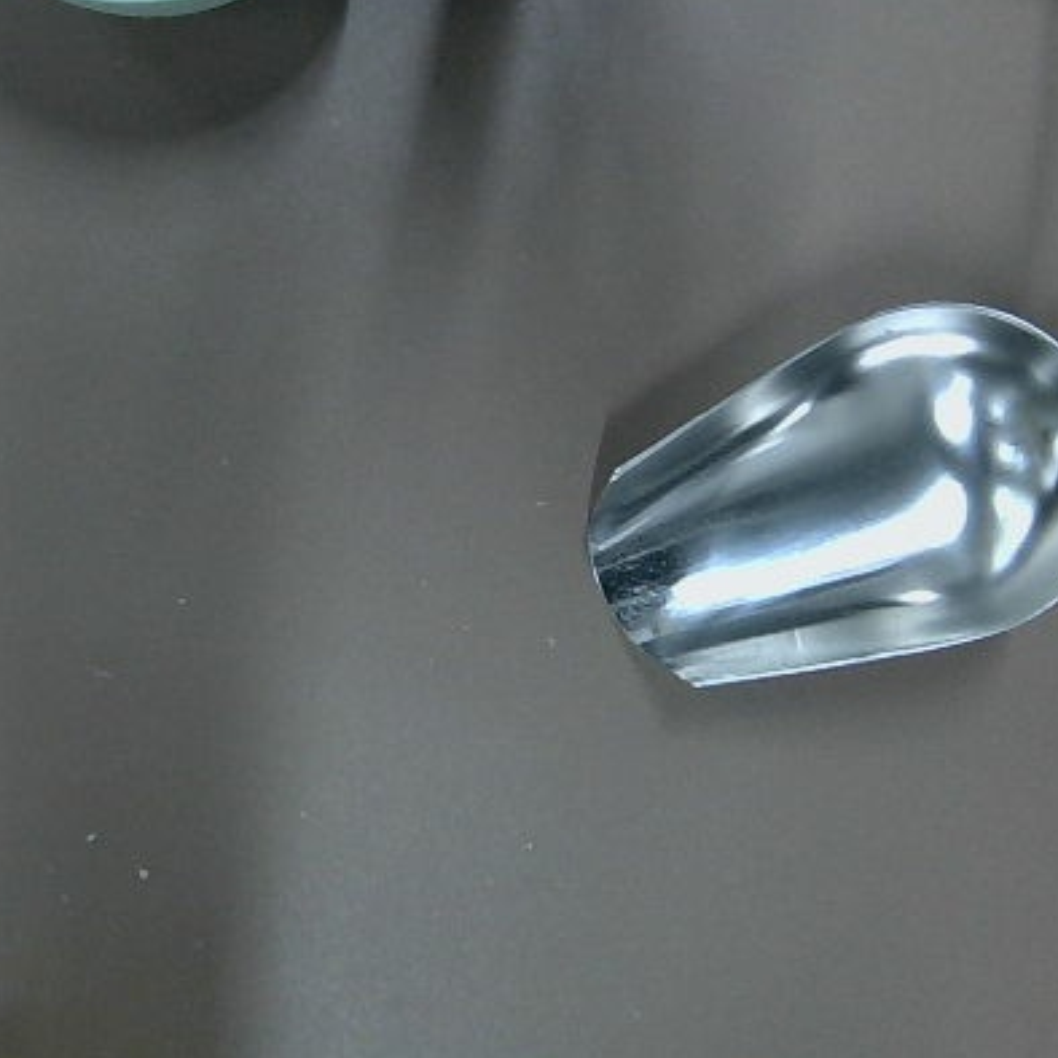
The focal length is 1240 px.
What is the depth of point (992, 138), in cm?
39.7
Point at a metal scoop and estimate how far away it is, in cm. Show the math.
Location: (898, 495)
Endpoints: (913, 306), (981, 635)
Span in pixels = sqrt((981 - 913)^2 + (635 - 306)^2) = 336 px
True span: about 9.6 cm
Distance = focal length * true span / span in pixels = 1240 * 9.6 / 336 = 35.4 cm
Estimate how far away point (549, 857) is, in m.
0.382
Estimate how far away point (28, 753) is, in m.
0.376
